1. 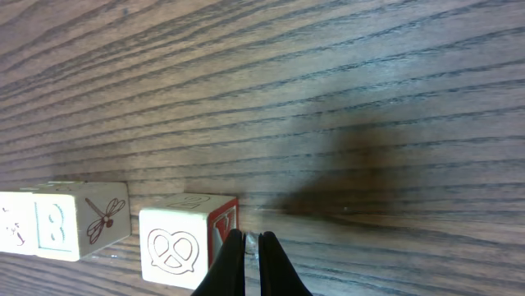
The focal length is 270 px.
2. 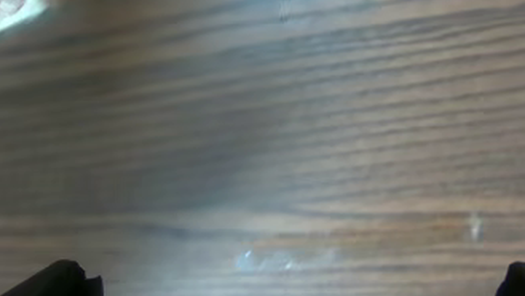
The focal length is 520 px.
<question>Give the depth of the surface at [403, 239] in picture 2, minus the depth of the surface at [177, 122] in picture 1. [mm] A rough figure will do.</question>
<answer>144 mm</answer>
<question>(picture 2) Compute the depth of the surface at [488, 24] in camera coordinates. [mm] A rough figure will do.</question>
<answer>245 mm</answer>
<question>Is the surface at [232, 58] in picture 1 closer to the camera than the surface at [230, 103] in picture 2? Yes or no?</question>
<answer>yes</answer>
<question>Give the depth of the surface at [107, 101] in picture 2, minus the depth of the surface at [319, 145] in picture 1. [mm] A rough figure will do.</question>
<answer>125 mm</answer>
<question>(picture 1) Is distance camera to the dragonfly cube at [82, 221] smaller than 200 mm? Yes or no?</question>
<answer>yes</answer>
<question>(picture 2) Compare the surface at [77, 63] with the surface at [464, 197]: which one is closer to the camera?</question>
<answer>the surface at [77, 63]</answer>
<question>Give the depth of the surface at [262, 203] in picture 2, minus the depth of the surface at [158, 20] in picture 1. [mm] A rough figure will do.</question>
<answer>128 mm</answer>
